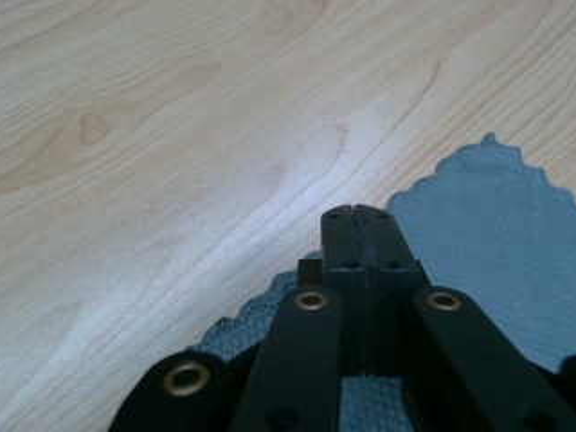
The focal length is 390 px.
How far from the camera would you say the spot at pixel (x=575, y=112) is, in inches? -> 6.8 inches
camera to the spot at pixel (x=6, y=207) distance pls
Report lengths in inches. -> 5.5 inches
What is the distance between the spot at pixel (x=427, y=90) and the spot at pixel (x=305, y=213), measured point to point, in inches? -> 3.3 inches
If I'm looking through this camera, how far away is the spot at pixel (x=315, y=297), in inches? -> 3.0 inches
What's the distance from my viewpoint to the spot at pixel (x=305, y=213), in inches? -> 5.7 inches
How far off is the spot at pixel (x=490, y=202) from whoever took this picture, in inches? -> 6.0 inches
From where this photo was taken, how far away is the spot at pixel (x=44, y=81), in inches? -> 6.4 inches
